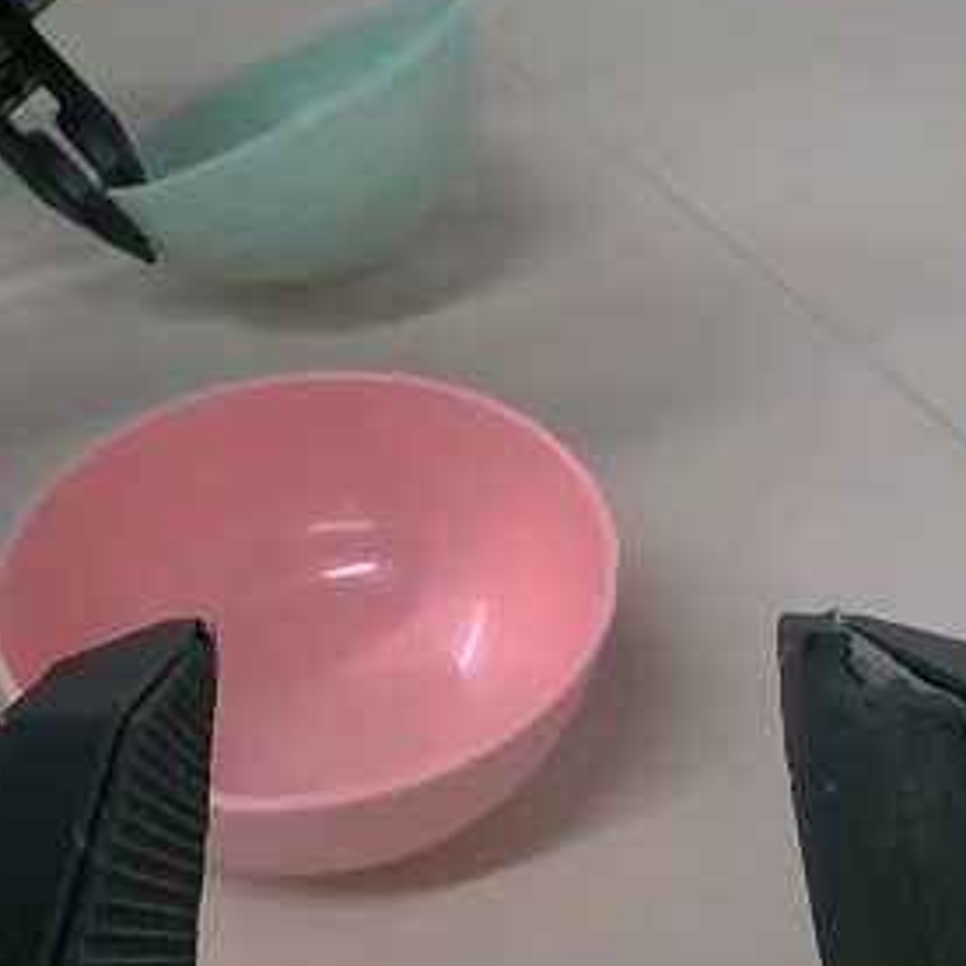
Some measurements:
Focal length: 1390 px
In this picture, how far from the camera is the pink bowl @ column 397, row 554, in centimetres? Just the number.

35.7

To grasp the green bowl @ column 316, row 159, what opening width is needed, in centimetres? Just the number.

11.7

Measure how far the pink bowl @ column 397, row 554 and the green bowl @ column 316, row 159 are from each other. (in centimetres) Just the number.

13.5

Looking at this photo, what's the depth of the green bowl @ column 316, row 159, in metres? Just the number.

0.419

